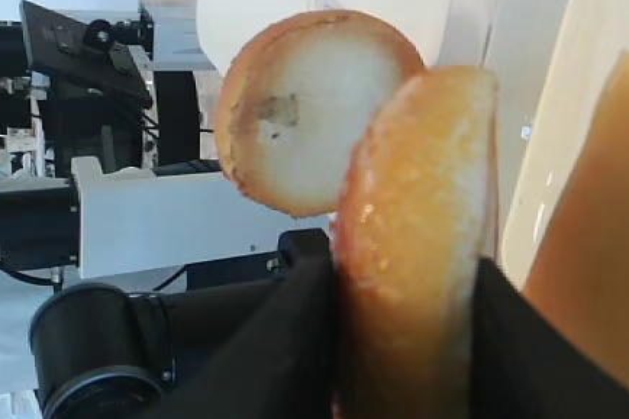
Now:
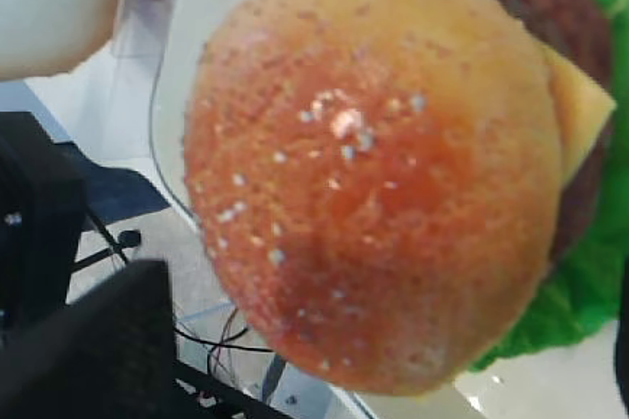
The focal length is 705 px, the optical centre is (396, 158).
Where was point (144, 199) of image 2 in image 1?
hidden
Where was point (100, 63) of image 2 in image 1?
hidden
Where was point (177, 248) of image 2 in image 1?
hidden
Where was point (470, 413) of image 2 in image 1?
out of view
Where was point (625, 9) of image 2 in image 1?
out of view
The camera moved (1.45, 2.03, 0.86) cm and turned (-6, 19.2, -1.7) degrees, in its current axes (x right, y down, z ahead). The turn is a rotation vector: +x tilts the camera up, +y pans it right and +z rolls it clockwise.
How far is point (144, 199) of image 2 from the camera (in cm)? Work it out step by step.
In image 1: hidden, so can't triangulate
Depth by eye ≈ 152.9 cm
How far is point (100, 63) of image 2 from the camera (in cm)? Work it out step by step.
In image 1: hidden, so can't triangulate
Depth by eye ≈ 34.8 cm
